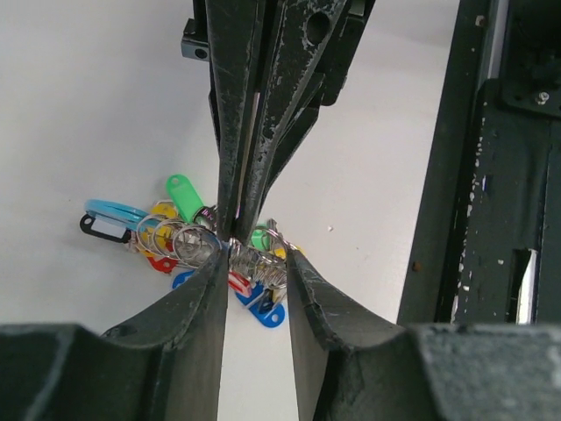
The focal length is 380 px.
In this image, the depth of the point at column 153, row 70 is roughly 0.389 metres.
From where the picture was taken, the point at column 355, row 277 is about 0.315 metres away.
In the comparison between the point at column 351, row 104 and the point at column 320, row 322, the closer to the camera is the point at column 320, row 322.
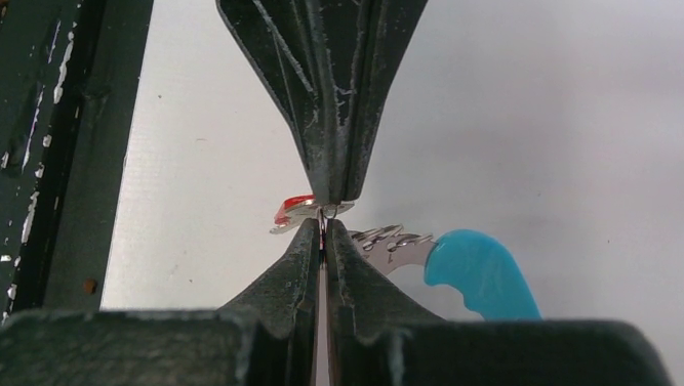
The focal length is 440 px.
In this image, the depth of the point at column 666, row 208 is roughly 0.312 metres.
From where the picture was taken, the point at column 611, row 258 is about 0.291 metres away.
In the comparison between the point at column 532, row 252 and the point at column 322, row 165, the closer to the camera is the point at column 322, row 165.
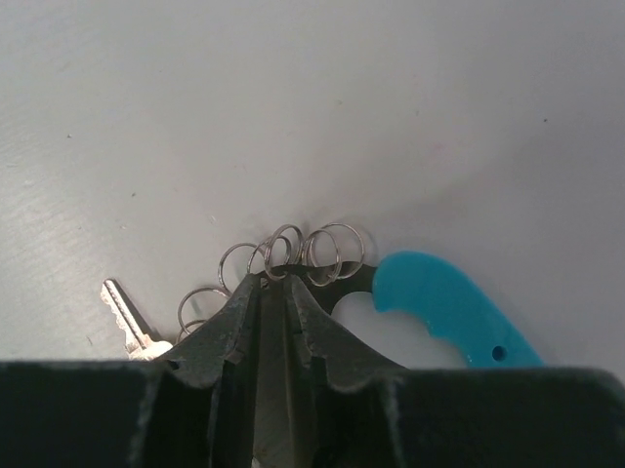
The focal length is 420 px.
In this image, the depth of the point at column 452, row 270 is roughly 0.181 metres.
From where the picture was taken, the point at column 257, row 198 is about 0.176 metres away.
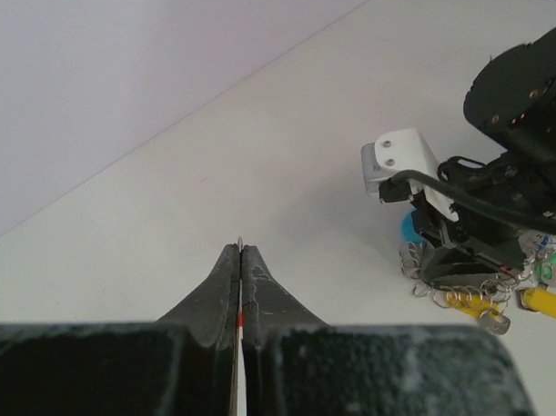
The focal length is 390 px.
In this image, the depth of the point at column 374, row 24 is roughly 0.770 metres.
From where the picture was taken, the point at column 421, row 5 is about 0.774 metres away.
